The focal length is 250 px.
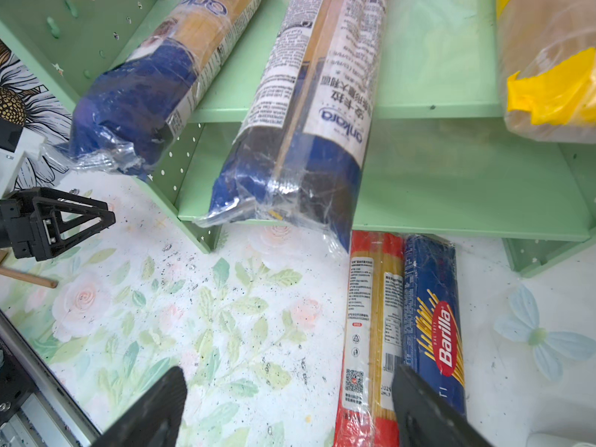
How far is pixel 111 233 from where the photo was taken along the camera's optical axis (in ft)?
1.606

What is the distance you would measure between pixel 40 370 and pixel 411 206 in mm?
601

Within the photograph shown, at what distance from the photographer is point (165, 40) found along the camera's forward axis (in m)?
0.180

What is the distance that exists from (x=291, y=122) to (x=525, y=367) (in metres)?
0.422

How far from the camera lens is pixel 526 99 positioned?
13.7 centimetres

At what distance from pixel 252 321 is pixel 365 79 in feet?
1.112

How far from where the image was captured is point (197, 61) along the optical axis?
0.604ft

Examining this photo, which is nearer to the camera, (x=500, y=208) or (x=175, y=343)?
(x=500, y=208)

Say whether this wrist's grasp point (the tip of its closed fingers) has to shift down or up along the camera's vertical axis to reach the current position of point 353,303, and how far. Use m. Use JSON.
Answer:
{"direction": "down", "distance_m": 0.053}

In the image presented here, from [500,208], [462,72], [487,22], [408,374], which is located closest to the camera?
[408,374]

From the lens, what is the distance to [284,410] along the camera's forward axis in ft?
1.065

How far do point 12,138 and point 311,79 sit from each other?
1.177ft

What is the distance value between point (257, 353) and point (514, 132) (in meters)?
0.361

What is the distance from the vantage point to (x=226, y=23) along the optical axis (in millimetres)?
212

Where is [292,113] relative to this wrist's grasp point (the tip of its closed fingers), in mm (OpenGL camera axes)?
(1, 108, -41)

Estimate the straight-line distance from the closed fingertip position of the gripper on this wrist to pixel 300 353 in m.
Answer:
0.292

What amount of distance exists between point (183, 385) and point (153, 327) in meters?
0.379

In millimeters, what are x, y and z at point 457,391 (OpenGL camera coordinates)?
(183, -181, -286)

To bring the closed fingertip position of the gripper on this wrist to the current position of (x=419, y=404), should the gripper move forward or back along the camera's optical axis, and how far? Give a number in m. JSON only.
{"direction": "back", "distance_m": 0.019}

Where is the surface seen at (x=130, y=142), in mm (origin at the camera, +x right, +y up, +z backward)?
(-90, 40, -133)

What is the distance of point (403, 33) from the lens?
218mm

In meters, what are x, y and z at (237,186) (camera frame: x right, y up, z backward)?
(-0.030, 0.016, -0.121)

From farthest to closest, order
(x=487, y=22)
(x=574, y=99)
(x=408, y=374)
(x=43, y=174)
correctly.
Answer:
1. (x=43, y=174)
2. (x=487, y=22)
3. (x=574, y=99)
4. (x=408, y=374)

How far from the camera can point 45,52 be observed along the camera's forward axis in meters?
0.187

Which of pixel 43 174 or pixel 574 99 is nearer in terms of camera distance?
pixel 574 99

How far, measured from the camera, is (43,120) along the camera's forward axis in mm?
570
